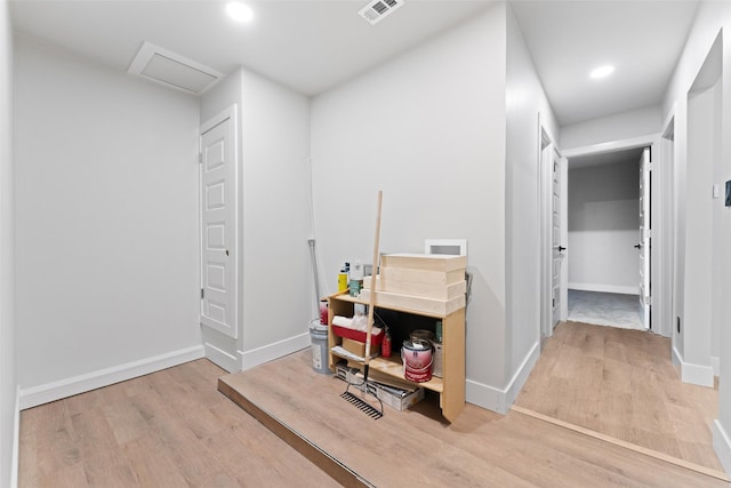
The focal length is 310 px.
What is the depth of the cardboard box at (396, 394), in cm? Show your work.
Edge pixels: (369, 387), (423, 397)
Real size ≈ 34.1 cm
Apparent size = √((423 − 369)² + (397 − 387)²) = 55 px
Depth = focal length × real size / apparent size = 310 × 34.1 / 55 = 192.2 cm
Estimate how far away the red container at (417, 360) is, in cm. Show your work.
Edge pixels: (417, 339), (417, 383)
Real size ≈ 25.4 cm
Apparent size = 383 − 339 = 44 px
Depth = focal length × real size / apparent size = 310 × 25.4 / 44 = 179.0 cm
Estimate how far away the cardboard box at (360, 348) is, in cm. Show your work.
Edge pixels: (341, 345), (379, 352)
Real size ≈ 27.2 cm
Apparent size = √((379 − 341)² + (352 − 345)²) = 39 px
Depth = focal length × real size / apparent size = 310 × 27.2 / 39 = 216.2 cm
